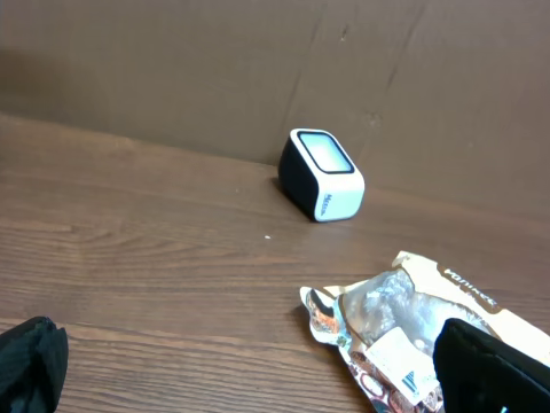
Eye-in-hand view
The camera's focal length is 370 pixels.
<question>Which way and how far, on each of its three axes, should the hand travel to reach the white sticker located at [405, 365]?
(A) left by 12.9 cm, down by 16.3 cm and forward by 13.2 cm
(B) right by 12.9 cm, up by 16.3 cm and forward by 13.2 cm
(C) right by 12.9 cm, down by 16.3 cm and forward by 13.2 cm
(D) left by 12.9 cm, up by 16.3 cm and forward by 13.2 cm</question>
<answer>(C) right by 12.9 cm, down by 16.3 cm and forward by 13.2 cm</answer>
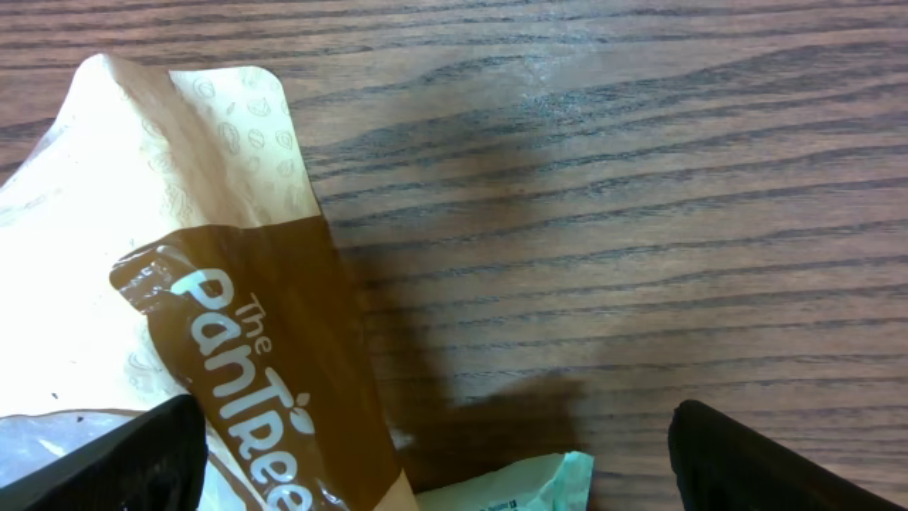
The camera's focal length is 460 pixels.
<question>Which way and how far, on each of its three axes, should the hand travel to reach the packet located at [178, 295]?
(A) right by 5.2 cm, down by 2.7 cm and forward by 0.5 cm
(B) left by 5.2 cm, down by 2.7 cm and forward by 0.5 cm
(C) left by 5.2 cm, up by 2.7 cm and forward by 0.5 cm
(D) right by 5.2 cm, up by 2.7 cm and forward by 0.5 cm</question>
<answer>(C) left by 5.2 cm, up by 2.7 cm and forward by 0.5 cm</answer>
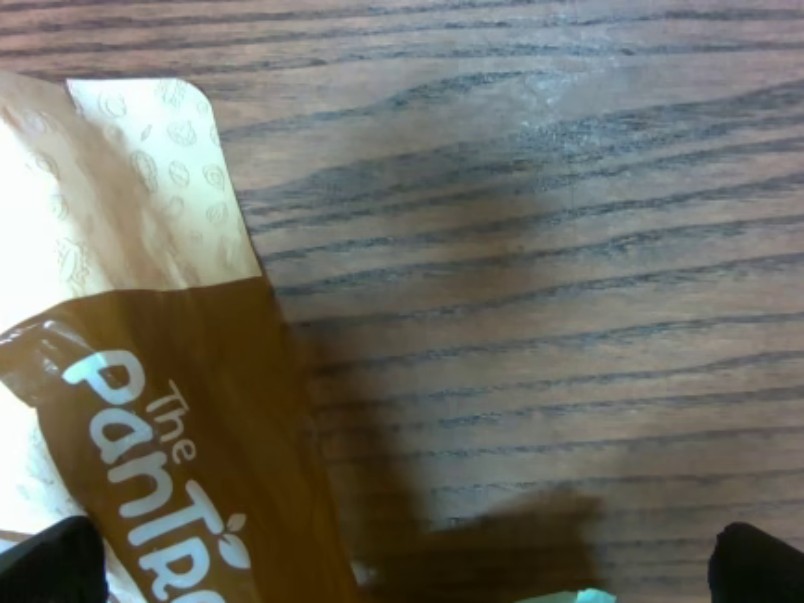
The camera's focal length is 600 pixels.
<question>Which way and how far, on each of its three axes, should the hand travel to reach the brown packet?
(A) right by 4.7 cm, down by 2.3 cm and forward by 0.5 cm
(B) left by 4.7 cm, up by 2.3 cm and forward by 0.5 cm
(C) left by 4.7 cm, down by 2.3 cm and forward by 0.5 cm
(D) right by 4.7 cm, up by 2.3 cm and forward by 0.5 cm</question>
<answer>(B) left by 4.7 cm, up by 2.3 cm and forward by 0.5 cm</answer>
